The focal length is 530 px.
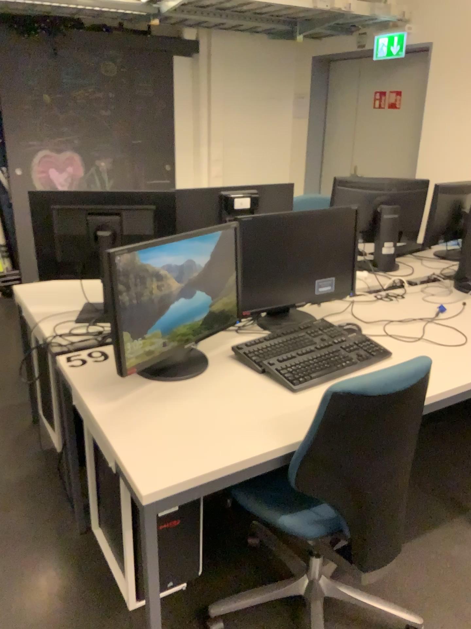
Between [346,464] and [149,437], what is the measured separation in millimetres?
492

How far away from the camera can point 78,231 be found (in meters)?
2.04

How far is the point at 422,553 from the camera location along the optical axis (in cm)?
196

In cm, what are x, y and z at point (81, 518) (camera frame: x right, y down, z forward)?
(-59, 81, 204)

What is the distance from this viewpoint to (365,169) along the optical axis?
470cm

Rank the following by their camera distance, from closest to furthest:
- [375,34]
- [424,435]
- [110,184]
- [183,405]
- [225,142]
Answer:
[183,405] < [424,435] < [375,34] < [110,184] < [225,142]

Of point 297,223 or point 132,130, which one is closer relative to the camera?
point 297,223

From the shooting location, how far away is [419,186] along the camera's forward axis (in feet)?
9.54

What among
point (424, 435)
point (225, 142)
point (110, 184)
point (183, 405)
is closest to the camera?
point (183, 405)

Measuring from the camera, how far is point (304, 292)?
6.71ft

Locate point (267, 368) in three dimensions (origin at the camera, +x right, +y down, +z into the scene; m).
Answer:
(0.10, 0.19, 1.67)

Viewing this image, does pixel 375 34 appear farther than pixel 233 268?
Yes

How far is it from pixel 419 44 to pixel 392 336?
290 centimetres

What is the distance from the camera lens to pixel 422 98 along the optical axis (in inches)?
158

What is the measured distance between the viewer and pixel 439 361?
183cm

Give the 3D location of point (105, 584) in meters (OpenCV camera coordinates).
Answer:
(-0.44, 0.94, 1.79)

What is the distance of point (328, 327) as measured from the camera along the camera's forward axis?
197 centimetres

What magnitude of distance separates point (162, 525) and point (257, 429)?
0.44 metres

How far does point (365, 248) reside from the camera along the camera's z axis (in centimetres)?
271

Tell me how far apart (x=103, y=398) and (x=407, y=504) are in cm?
141

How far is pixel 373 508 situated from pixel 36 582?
1198 mm

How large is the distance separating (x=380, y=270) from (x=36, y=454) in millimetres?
1930

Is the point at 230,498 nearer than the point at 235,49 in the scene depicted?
Yes
